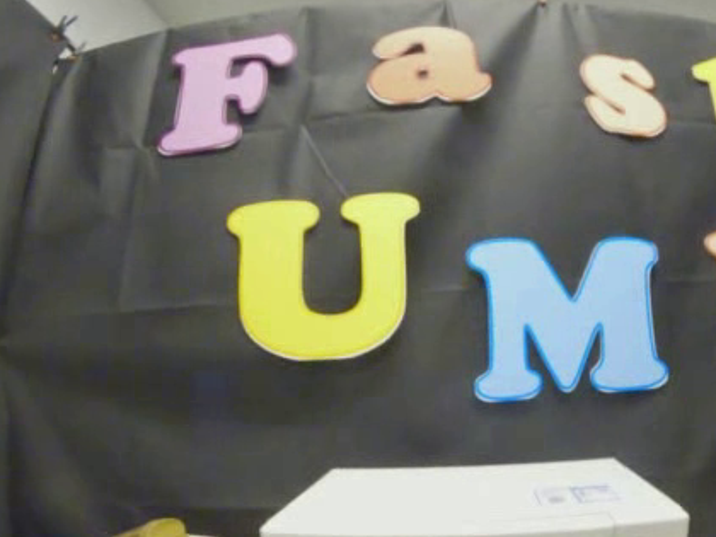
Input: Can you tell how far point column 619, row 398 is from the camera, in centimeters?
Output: Seen from the camera, point column 619, row 398 lies at a depth of 86.8 cm.
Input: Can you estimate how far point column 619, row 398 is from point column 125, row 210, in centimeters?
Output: The 3D distance between point column 125, row 210 and point column 619, row 398 comes to 103.1 cm.
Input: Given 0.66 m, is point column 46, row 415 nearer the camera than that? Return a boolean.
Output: false
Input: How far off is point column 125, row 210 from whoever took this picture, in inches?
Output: The z-distance from the camera to point column 125, row 210 is 40.6 in.
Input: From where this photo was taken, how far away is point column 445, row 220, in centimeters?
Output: The depth of point column 445, row 220 is 99.4 cm.
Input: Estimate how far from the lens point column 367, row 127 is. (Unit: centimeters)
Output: Seen from the camera, point column 367, row 127 lies at a depth of 106.8 cm.
